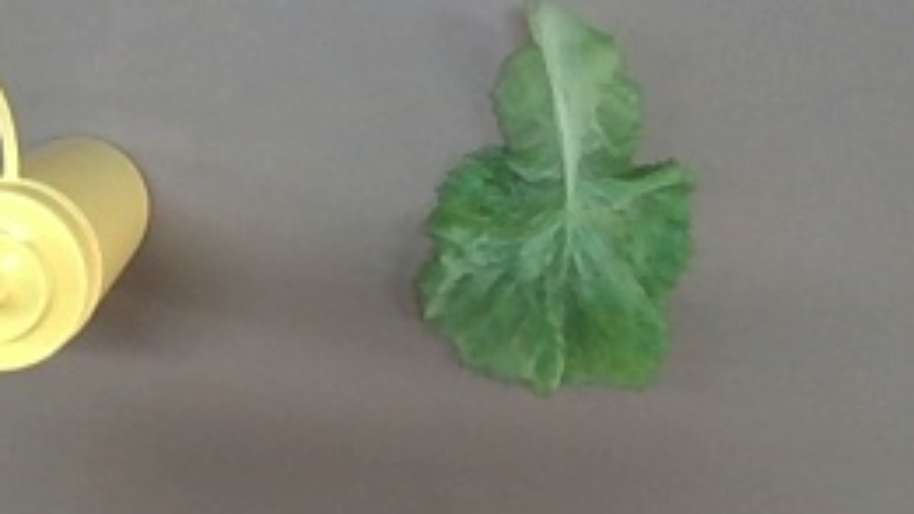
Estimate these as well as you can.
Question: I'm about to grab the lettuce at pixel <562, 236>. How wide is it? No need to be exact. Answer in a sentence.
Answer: The real-world width of the lettuce at pixel <562, 236> is close to 11 centimetres.

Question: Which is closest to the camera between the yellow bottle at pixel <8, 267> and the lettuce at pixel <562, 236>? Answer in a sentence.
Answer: Out of the yellow bottle at pixel <8, 267> and the lettuce at pixel <562, 236>, closest to the camera is the yellow bottle.

